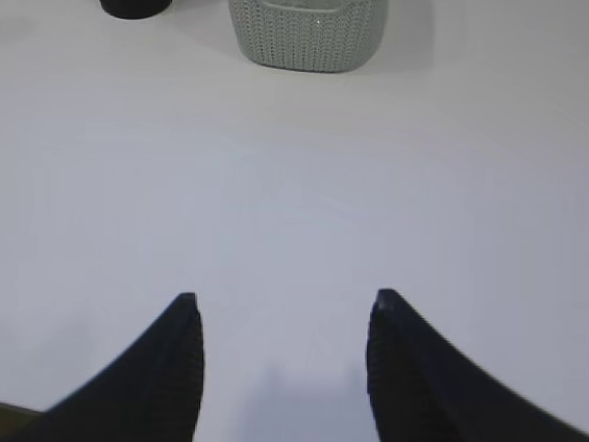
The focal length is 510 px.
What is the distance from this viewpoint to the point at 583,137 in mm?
457

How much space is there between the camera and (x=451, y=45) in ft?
1.731

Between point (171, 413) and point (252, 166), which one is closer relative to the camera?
point (171, 413)

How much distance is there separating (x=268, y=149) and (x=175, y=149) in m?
0.079

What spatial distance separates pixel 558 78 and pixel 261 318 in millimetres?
378

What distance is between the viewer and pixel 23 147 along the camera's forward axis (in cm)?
42.9

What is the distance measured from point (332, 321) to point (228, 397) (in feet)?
0.272

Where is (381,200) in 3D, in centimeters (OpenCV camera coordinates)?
(6.9, -1.6, 40.9)

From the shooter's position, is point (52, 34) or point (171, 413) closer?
point (171, 413)

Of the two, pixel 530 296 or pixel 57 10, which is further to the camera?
pixel 57 10

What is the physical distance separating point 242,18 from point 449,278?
0.947 ft

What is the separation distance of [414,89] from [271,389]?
1.020 feet

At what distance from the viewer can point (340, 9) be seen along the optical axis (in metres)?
0.435

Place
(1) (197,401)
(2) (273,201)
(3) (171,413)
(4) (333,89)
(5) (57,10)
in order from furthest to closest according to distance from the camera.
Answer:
(5) (57,10), (4) (333,89), (2) (273,201), (1) (197,401), (3) (171,413)

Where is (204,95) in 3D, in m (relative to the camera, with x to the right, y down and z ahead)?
(-0.084, -0.118, 0.473)

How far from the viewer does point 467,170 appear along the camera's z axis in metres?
0.431

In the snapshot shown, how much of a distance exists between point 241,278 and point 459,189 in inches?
7.56

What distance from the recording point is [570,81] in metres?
0.499

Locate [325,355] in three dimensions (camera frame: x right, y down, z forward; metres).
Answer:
(0.020, 0.087, 0.337)

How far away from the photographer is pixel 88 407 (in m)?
0.075

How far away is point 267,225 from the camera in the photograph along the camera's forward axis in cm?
39.2

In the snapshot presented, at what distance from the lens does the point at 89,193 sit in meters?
0.405

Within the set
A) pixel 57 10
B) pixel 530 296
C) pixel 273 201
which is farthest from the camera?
pixel 57 10
